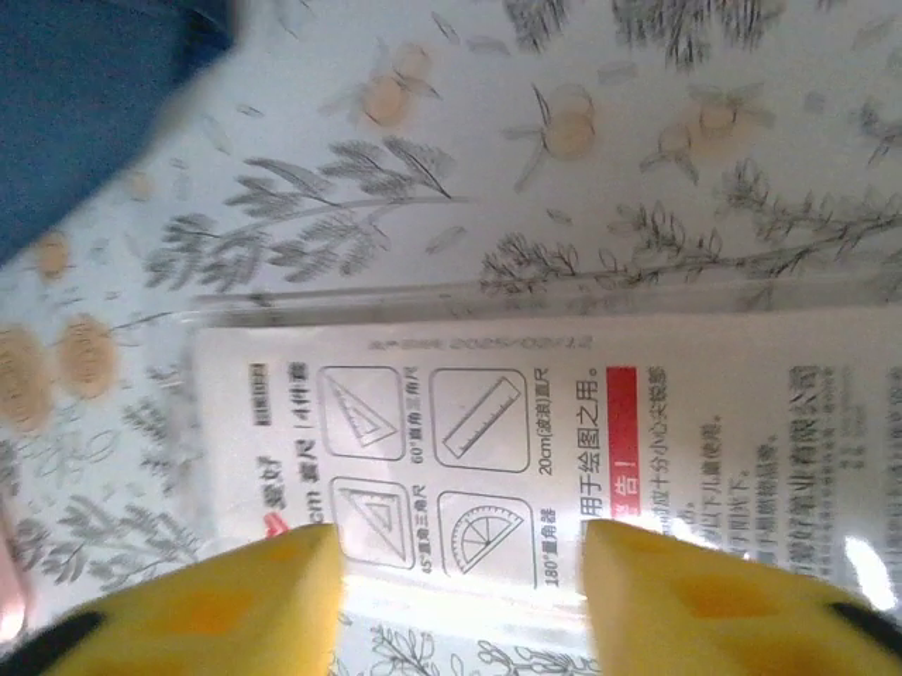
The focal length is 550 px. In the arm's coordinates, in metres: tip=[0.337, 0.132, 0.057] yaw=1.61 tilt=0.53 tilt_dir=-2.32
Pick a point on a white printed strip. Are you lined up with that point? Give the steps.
White printed strip: pixel (558, 454)
Going straight down, the gripper lands at: (524, 475)
Offset right in the picture ≈ 0.008 m
Offset up in the picture ≈ 0.006 m
Picture right, in the arm's axes = (cos(yaw), sin(yaw)) = (cos(1.61), sin(1.61)) = (-0.039, 0.999)
Picture up, in the arm's axes = (-sin(yaw), cos(yaw)) = (-0.999, -0.039)
Move = offset right * picture right + offset up * picture up = 0.008 * (-0.039, 0.999) + 0.006 * (-0.999, -0.039) = (-0.006, 0.008) m
Goal = tip + move = (0.337, 0.132) + (-0.006, 0.008) = (0.331, 0.140) m
Distance to move = sqrt((-0.006)^2 + 0.008^2) = 0.010 m
Lined up (within 0.02 m)? 0.010 < 0.02, so yes
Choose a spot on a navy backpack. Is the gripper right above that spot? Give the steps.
Navy backpack: pixel (85, 99)
Going straight down, the gripper lands at: (524, 475)
Offset right in the picture ≈ -0.109 m
Offset up in the picture ≈ 0.094 m
Picture right, in the arm's axes = (cos(yaw), sin(yaw)) = (cos(1.61), sin(1.61)) = (-0.039, 0.999)
Picture up, in the arm's axes = (-sin(yaw), cos(yaw)) = (-0.999, -0.039)
Move = offset right * picture right + offset up * picture up = -0.109 * (-0.039, 0.999) + 0.094 * (-0.999, -0.039) = (-0.090, -0.113) m
Goal = tip + move = (0.337, 0.132) + (-0.090, -0.113) = (0.247, 0.019) m
Distance to move = sqrt((-0.090)^2 + (-0.113)^2) = 0.144 m
Lined up (within 0.02 m)? 0.144 >= 0.02, so no
